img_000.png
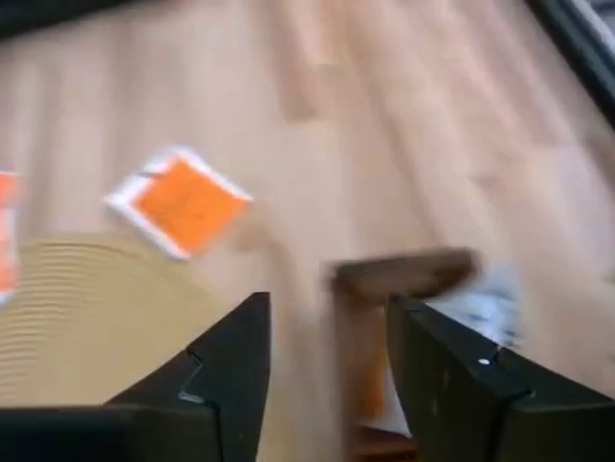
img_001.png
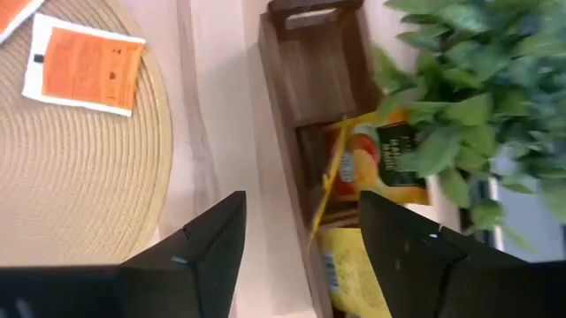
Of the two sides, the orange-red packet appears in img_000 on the left.
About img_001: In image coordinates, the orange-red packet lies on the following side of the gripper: left.
